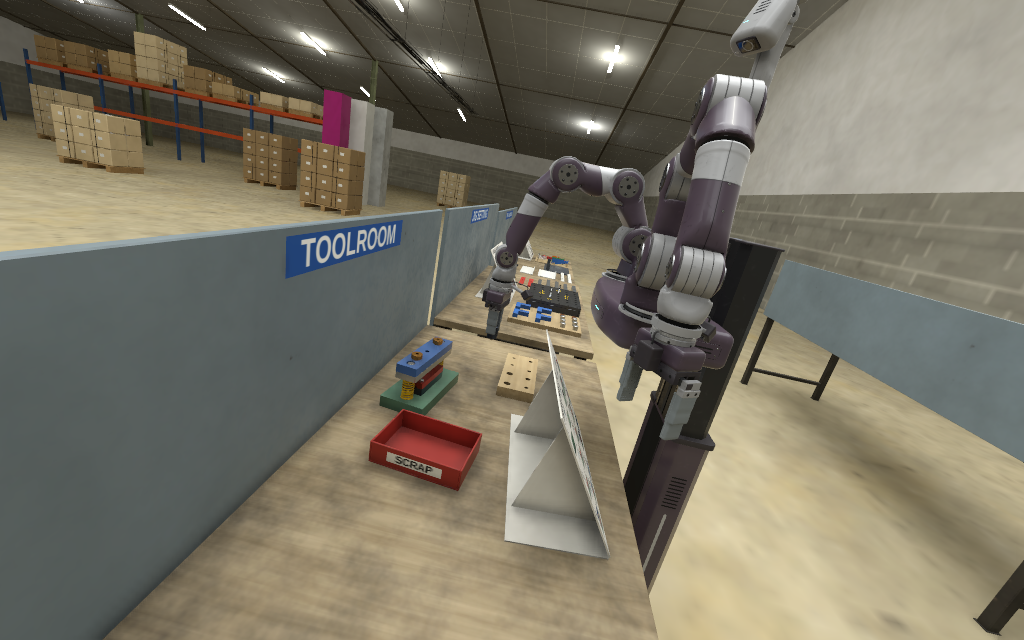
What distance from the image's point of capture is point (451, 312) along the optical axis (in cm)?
183.2

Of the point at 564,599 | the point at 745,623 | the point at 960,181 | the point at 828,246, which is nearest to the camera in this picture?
the point at 564,599

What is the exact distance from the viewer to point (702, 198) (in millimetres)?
539

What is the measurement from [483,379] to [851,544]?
88.57 inches

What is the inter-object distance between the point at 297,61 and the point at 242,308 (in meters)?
22.67

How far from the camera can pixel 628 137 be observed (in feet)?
60.26

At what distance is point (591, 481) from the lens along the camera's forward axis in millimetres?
863

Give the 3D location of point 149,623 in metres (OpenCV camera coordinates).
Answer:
(-0.447, 0.374, 0.492)

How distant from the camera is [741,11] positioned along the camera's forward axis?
29.246 feet

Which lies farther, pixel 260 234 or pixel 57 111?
pixel 57 111

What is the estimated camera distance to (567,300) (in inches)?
89.77

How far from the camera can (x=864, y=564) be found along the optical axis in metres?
1.96

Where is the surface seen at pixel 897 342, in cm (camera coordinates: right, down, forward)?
(231.4, 13.5, 239.4)

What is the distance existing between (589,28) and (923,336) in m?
11.64

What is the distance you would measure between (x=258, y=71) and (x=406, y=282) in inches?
1028.53

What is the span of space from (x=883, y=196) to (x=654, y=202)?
1483.1cm

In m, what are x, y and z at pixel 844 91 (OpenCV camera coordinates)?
(6.234, -4.284, 7.478)

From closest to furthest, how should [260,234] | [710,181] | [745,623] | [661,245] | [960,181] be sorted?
[710,181] → [260,234] → [661,245] → [745,623] → [960,181]

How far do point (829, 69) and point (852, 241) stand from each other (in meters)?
4.25

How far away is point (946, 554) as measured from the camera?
215.0cm

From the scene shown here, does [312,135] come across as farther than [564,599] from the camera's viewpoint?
Yes

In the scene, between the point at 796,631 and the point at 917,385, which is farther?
the point at 917,385

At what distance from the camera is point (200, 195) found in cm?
820.0
